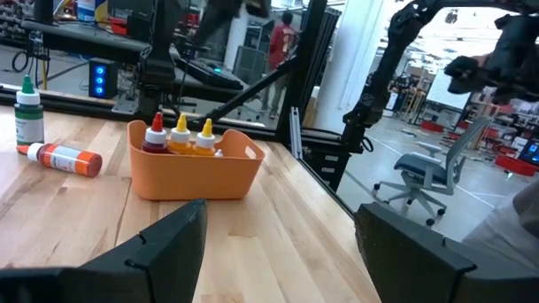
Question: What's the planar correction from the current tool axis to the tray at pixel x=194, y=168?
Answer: 4.1 inches left / 3.8 inches down

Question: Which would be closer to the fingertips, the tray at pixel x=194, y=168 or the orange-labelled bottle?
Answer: The tray

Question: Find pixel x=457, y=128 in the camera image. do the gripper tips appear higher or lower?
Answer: Lower

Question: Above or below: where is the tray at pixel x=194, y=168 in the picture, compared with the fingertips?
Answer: Above

